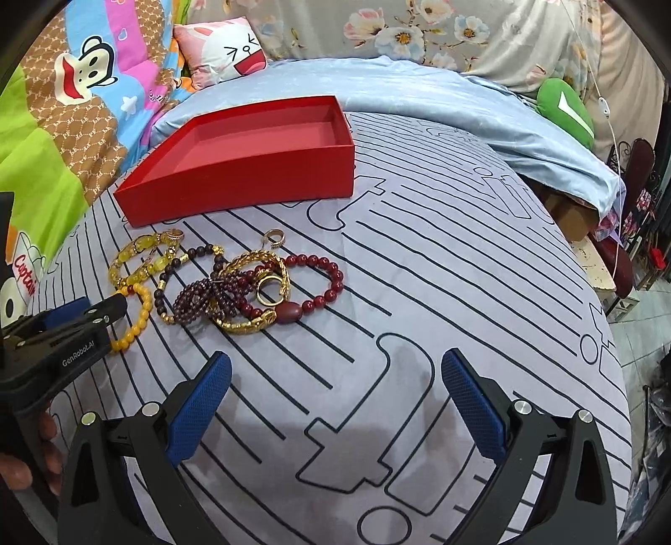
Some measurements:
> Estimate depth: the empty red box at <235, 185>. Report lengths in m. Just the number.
0.201
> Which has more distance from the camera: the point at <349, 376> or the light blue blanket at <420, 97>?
light blue blanket at <420, 97>
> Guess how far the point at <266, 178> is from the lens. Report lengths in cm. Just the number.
20.0
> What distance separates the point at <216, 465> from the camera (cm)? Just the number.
9.9
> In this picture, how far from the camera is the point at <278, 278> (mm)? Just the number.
167
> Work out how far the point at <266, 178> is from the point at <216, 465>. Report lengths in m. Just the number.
0.207
